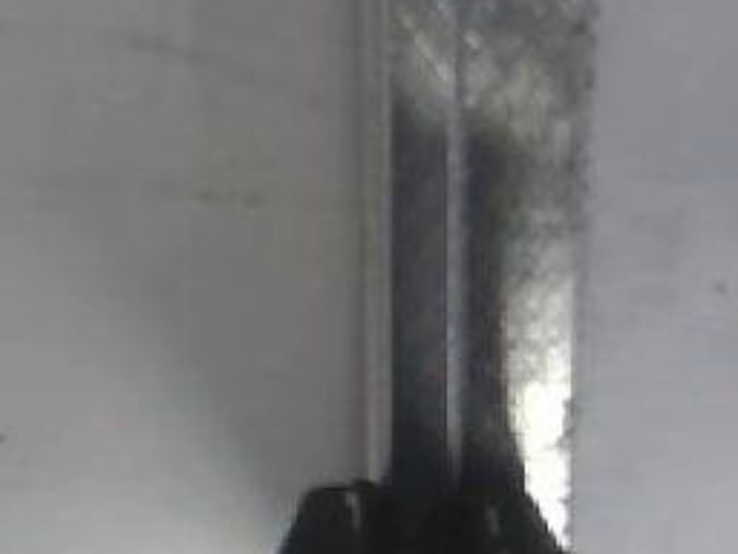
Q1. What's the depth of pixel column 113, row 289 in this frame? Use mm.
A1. It's 116 mm away.

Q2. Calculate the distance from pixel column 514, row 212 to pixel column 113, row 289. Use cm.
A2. About 3 cm, straight-line.

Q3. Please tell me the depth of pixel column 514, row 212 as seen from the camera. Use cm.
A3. Maybe 11 cm.

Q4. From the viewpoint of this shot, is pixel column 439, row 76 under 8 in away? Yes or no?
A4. Yes.

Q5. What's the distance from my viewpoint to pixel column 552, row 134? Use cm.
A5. Estimated at 11 cm.

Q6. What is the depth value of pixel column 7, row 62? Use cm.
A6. About 11 cm from the camera.

